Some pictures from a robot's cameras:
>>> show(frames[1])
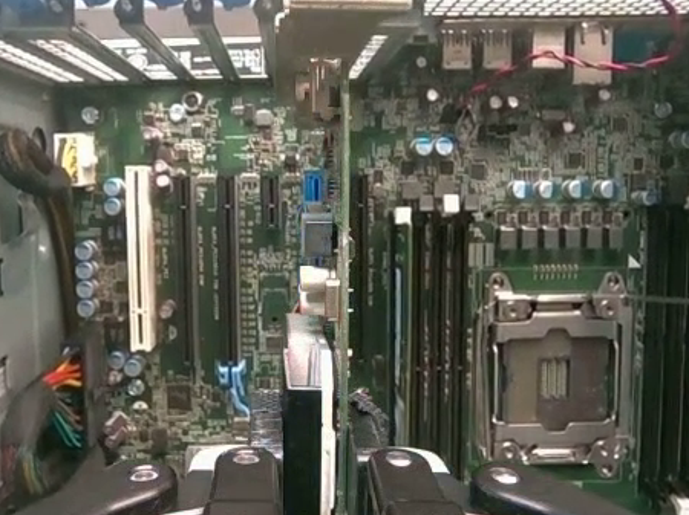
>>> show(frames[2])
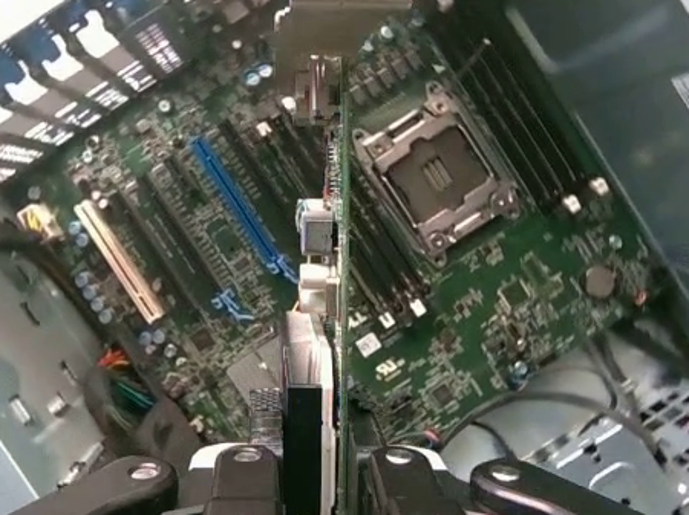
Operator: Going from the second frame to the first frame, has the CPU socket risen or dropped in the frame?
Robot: dropped
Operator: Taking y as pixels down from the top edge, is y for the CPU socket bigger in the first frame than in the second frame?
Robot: yes
